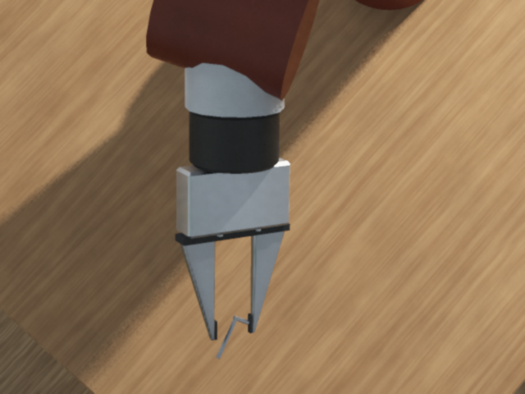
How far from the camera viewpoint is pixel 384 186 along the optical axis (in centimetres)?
130.9

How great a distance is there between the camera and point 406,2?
1337 mm

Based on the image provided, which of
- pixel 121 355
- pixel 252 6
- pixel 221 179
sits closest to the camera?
pixel 252 6

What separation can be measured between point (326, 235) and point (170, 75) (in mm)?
241

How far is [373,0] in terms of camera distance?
133.4 cm

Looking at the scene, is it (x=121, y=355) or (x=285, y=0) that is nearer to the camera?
(x=285, y=0)

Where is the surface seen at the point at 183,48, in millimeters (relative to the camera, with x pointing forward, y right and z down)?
(922, -58, -109)

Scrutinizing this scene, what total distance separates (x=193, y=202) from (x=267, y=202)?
6.5 centimetres

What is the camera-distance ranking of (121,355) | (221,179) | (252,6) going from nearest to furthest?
(252,6)
(221,179)
(121,355)

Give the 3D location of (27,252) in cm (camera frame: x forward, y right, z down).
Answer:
(129.6, -24.3, 5.7)

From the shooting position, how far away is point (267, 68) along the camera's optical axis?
913 millimetres

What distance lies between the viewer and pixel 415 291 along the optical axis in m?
1.282

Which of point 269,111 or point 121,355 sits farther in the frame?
point 121,355

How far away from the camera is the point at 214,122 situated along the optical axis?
3.084 ft

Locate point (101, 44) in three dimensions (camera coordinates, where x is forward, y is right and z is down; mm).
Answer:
(1350, -173, -164)

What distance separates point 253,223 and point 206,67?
0.135 metres

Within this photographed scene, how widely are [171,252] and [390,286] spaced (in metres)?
0.228

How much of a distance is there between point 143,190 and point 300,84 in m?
0.201

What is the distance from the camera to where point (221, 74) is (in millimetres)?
926

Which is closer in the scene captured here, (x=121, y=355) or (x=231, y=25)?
(x=231, y=25)

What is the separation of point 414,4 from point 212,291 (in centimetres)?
50.0

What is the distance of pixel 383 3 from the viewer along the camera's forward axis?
1.337 meters

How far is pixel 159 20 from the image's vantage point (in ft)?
2.998
